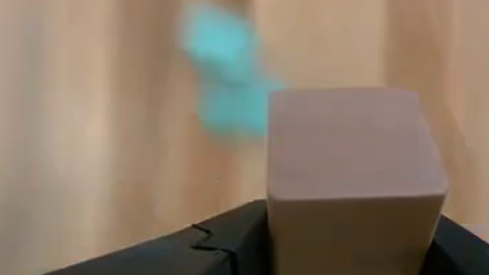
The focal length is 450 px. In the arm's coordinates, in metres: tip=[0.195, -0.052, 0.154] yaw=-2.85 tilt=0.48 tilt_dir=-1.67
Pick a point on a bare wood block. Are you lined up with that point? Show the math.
Bare wood block: pixel (354, 203)
Spot straight below the gripper: (331, 223)
Error right in the picture ≈ -0.007 m, after correcting for the viewing angle (in raw pixels, the point is right of the landing spot)
Error up in the picture ≈ 0.006 m
Picture right, in the arm's axes = (cos(yaw), sin(yaw)) = (cos(-2.85), sin(-2.85)) = (-0.958, -0.287)
Picture up, in the arm's axes = (-sin(yaw), cos(yaw)) = (0.287, -0.958)
Move = error right × picture right + error up × picture up = -0.007 × (-0.958, -0.287) + 0.006 × (0.287, -0.958) = (0.008, -0.004) m
Target = tip + move = (0.195, -0.052) + (0.008, -0.004) = (0.203, -0.056) m
Distance to move = √(0.008² + (-0.004)²) = 0.009 m
Lined up (within 0.02 m)? 0.009 < 0.02, so yes
